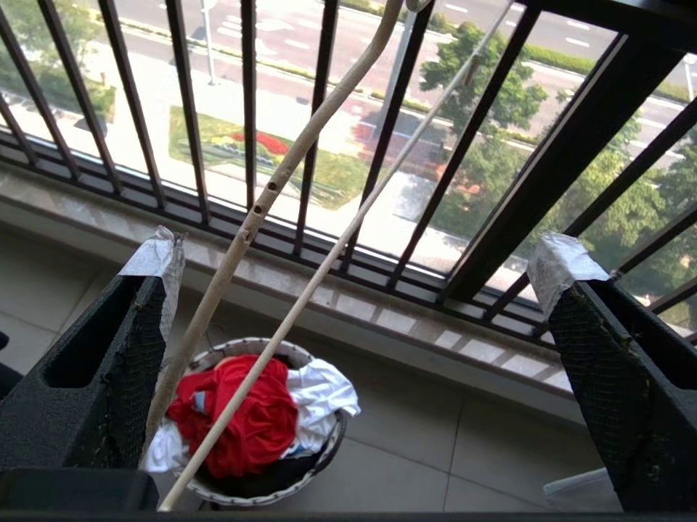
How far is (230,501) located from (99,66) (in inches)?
34.98

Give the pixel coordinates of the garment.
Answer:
(249, 413)

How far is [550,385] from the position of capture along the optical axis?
1.173 meters

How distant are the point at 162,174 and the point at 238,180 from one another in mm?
220

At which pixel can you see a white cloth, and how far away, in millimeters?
(319, 396), 995 millimeters

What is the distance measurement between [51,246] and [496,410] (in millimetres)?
1439

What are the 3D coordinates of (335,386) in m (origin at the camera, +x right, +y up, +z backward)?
(-0.028, -0.266, -1.005)

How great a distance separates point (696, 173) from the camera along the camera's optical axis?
0.729 m

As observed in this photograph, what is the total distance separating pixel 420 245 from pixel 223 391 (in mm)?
547

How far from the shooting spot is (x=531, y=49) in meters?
0.638

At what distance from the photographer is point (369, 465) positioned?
127.9 centimetres

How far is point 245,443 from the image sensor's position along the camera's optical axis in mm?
883

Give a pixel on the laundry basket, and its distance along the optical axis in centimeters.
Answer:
(329,446), 97.1 centimeters

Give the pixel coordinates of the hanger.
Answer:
(261,217)

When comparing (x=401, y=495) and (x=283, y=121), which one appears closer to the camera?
(x=283, y=121)

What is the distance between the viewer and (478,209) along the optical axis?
0.964 metres

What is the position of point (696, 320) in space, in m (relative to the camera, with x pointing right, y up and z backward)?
(0.735, -0.125, -1.038)

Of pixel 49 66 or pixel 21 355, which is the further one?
pixel 21 355

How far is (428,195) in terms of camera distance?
0.947m

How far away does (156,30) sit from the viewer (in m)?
0.785

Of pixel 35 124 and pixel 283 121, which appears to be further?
pixel 35 124
